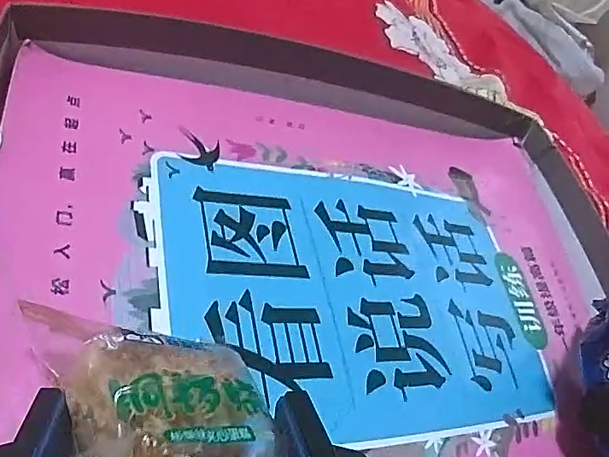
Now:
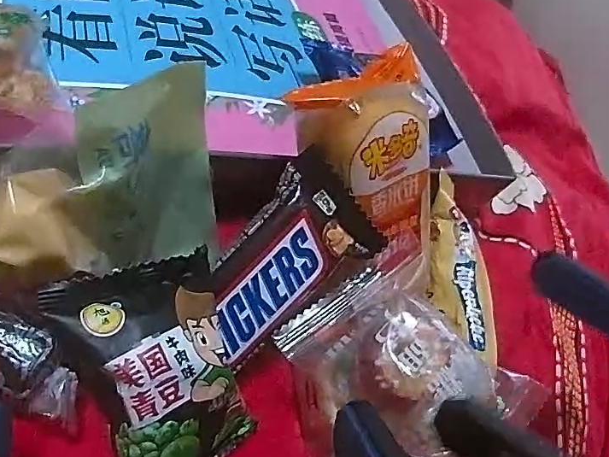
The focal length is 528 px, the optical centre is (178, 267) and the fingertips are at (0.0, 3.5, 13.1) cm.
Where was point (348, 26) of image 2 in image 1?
[545, 265]
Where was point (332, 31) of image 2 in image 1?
[532, 277]
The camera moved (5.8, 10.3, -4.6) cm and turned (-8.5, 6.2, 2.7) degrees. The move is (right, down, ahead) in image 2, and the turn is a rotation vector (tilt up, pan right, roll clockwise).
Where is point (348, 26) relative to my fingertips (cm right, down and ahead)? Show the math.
Match in image 1: (545, 265)
Lens distortion: too large to triangulate
Depth ≈ 28.5 cm
Right of the camera ≈ 10.3 cm
Down from the camera ≈ -14.6 cm
From the fingertips = (right, down, depth) - fingertips = (10.3, -14.6, 28.5) - (0.0, 3.5, 13.1) = (10.3, -18.1, 15.4) cm
Is that point where the fingertips would close? no
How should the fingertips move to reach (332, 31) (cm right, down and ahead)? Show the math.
Match in image 1: (532, 277)
Lens distortion: too large to triangulate
Depth ≈ 27.7 cm
Right of the camera ≈ 9.0 cm
Down from the camera ≈ -13.8 cm
From the fingertips = (right, down, depth) - fingertips = (9.0, -13.8, 27.7) - (0.0, 3.5, 13.1) = (9.0, -17.3, 14.6) cm
Is that point where the fingertips would close? no
